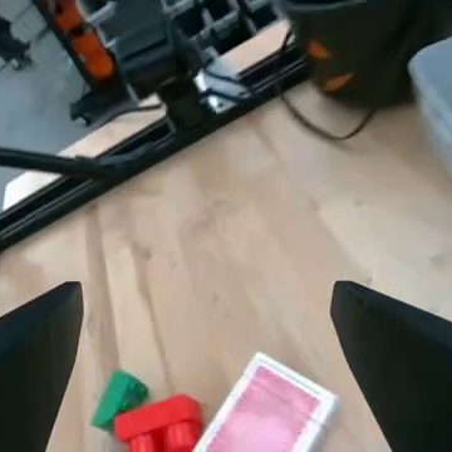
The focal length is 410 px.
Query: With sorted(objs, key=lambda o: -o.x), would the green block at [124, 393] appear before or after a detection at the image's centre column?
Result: after
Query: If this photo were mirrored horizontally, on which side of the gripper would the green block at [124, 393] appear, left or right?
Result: right
